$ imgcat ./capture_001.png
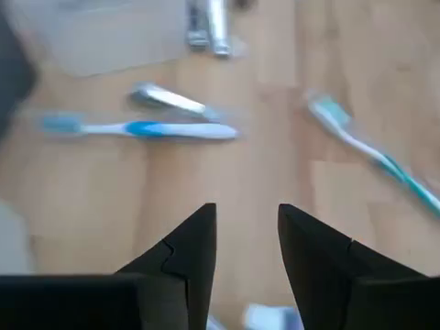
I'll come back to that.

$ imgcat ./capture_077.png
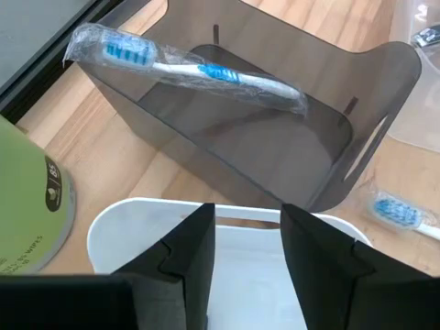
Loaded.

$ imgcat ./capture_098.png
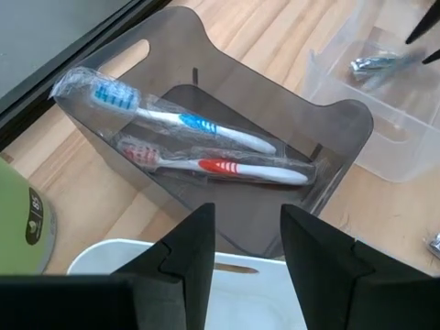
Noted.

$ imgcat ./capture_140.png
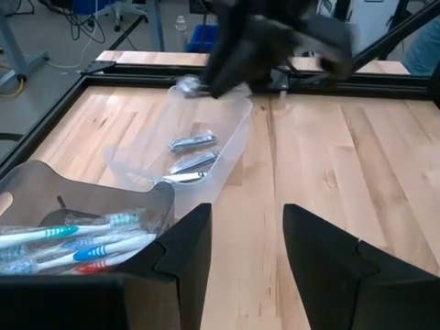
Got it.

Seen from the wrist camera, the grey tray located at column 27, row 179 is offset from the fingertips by 23 cm left.
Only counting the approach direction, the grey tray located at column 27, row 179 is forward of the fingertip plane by 22 cm.
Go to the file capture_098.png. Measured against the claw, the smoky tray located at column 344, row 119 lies right.
